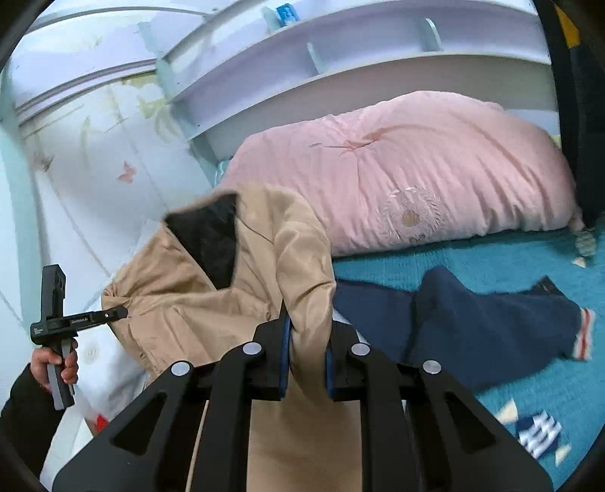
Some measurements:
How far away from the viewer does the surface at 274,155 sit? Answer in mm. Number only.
558
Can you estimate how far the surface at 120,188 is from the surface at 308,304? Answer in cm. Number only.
97.3
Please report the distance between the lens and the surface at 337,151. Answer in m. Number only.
0.478
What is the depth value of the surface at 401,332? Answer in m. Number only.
0.318
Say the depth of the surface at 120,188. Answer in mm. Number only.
692
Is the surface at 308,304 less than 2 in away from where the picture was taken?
no
